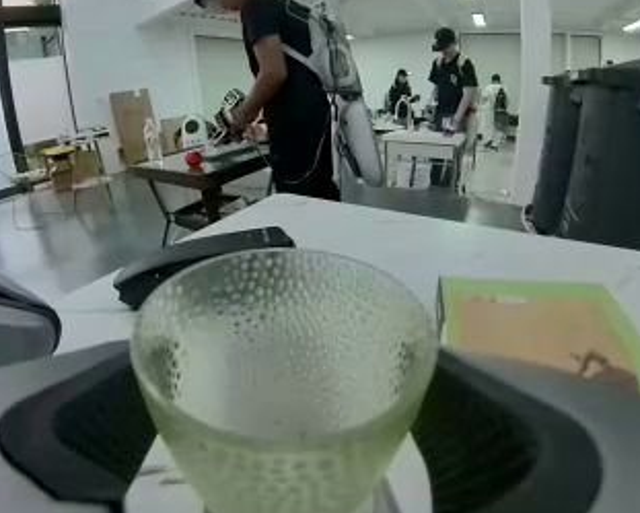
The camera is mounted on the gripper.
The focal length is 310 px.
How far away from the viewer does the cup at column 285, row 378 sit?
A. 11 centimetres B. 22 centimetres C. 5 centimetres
A
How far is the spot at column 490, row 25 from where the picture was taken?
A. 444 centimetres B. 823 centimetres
A
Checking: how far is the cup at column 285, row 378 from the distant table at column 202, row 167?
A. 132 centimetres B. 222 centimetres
A
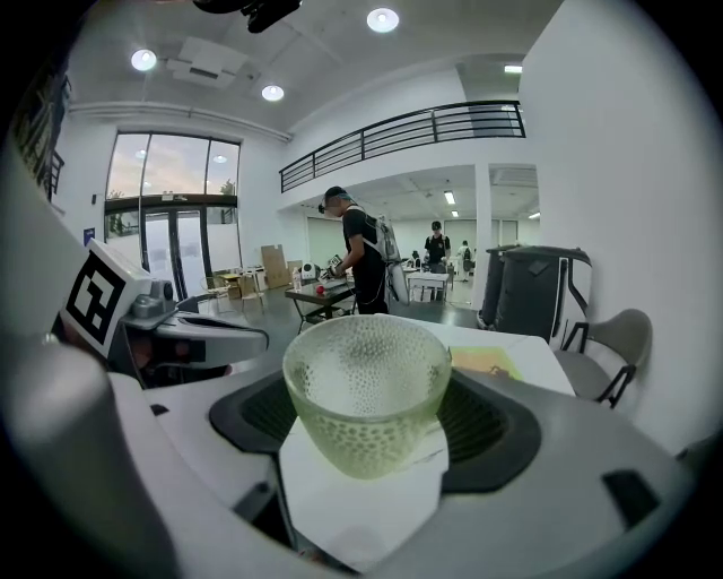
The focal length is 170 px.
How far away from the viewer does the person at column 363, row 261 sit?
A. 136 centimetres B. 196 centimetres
A
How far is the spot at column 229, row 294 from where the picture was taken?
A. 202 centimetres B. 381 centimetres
B
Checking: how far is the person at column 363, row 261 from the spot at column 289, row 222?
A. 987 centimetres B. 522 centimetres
B
